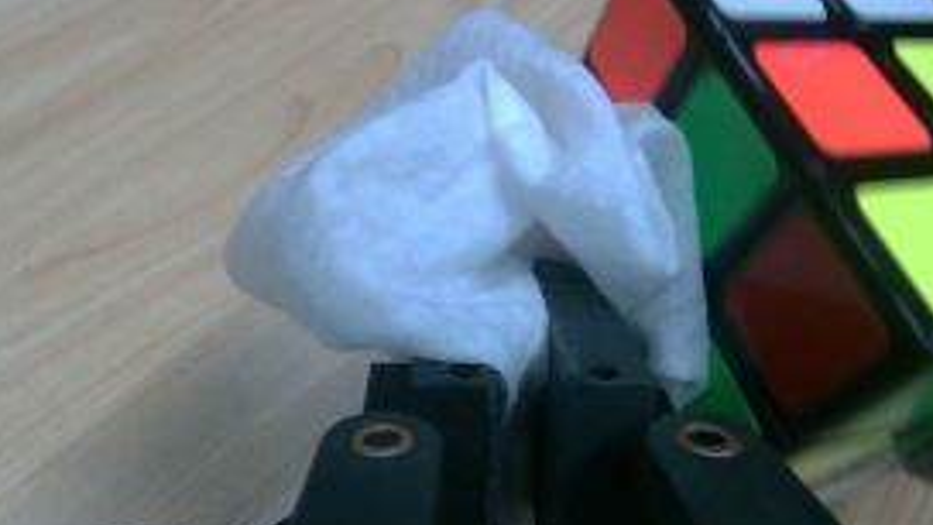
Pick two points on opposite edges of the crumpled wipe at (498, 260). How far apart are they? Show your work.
True size ≈ 4.1 cm
Edge pixels: (435, 358), (605, 96)
Size in pixels = √((605 − 435)² + (358 − 96)²) = 312 px
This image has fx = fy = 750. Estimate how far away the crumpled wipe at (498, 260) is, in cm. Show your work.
Depth = focal length × true size ÷ size in pixels = 750 × 4.1 ÷ 312 = 9.9 cm
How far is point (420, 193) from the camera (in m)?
0.09
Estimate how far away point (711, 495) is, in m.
0.06
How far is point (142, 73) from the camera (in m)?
0.23
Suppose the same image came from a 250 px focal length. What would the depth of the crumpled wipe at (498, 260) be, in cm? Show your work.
Depth = focal length × true size ÷ size in pixels = 250 × 4.1 ÷ 312 = 3.3 cm
